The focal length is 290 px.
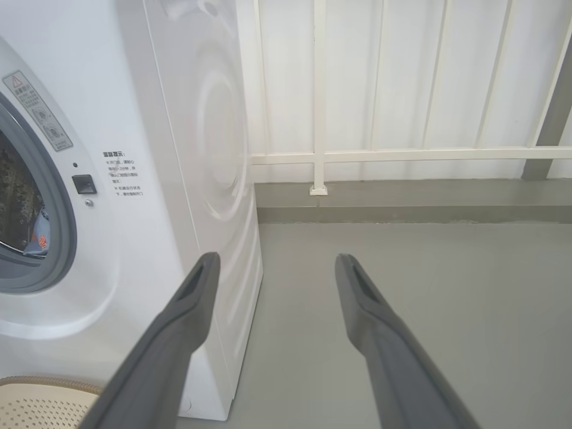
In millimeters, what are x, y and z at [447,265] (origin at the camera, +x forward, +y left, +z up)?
(903, -488, -156)

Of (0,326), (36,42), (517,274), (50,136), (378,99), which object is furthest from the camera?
(378,99)

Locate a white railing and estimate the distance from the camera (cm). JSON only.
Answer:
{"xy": [424, 154], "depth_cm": 117.8}

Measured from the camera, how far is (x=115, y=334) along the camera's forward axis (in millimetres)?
395

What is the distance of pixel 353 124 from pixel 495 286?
0.75 m

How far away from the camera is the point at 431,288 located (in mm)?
811

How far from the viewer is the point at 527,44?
107.6 centimetres

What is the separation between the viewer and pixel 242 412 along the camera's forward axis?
51.7cm

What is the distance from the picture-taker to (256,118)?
120.8 centimetres

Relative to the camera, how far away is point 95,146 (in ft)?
0.90

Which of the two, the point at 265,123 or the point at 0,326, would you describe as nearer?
the point at 0,326

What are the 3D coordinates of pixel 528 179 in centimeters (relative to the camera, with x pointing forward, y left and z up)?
(131.7, -105.2, 15.3)

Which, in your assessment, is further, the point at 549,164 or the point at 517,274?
the point at 549,164

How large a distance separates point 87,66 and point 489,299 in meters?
0.94

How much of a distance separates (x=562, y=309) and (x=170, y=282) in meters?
0.92

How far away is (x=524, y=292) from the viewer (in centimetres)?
77.9

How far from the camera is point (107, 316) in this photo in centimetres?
37.8

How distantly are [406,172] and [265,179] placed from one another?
0.63m
